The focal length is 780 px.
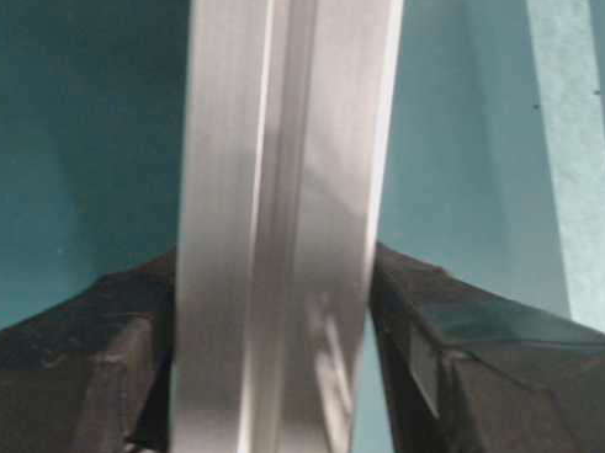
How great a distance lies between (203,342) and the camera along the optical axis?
0.13 meters

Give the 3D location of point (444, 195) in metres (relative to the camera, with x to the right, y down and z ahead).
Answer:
(0.028, -0.006, 0.158)

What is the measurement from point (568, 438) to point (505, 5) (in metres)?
0.10

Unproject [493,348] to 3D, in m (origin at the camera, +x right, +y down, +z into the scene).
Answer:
(0.021, 0.013, 0.085)

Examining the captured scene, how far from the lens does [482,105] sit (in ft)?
0.50

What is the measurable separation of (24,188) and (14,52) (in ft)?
0.09

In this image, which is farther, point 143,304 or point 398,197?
point 398,197

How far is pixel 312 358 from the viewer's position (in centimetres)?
13.0

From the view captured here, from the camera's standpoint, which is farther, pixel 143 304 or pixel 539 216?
pixel 539 216

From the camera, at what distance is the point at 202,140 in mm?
122

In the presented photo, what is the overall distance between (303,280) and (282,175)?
0.02m

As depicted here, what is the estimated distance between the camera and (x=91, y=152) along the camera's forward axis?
0.16m

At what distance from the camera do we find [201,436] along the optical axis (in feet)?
0.43

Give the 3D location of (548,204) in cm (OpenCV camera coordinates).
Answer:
(4.9, -0.4, 15.7)

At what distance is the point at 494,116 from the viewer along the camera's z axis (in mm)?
154

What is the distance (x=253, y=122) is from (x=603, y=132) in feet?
0.24

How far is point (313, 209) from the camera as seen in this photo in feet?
0.41

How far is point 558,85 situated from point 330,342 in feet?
0.22

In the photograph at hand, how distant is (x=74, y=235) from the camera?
165 millimetres

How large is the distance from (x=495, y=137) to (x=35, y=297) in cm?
10.2

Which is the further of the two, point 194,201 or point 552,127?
point 552,127
